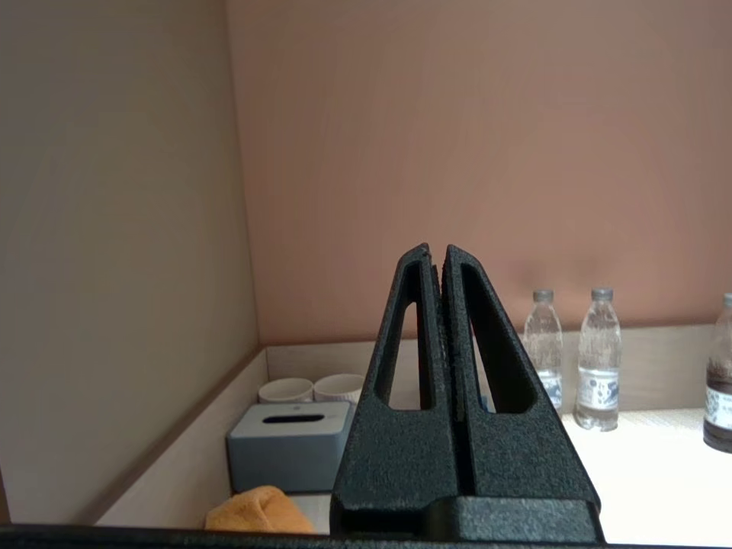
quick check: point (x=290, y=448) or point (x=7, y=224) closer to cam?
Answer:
point (x=7, y=224)
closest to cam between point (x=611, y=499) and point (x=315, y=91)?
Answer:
point (x=611, y=499)
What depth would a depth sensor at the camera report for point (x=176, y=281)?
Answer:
~24 inches
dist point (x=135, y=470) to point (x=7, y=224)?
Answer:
~11 inches
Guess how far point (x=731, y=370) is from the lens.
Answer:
~26 inches
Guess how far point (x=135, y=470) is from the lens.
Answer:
~20 inches
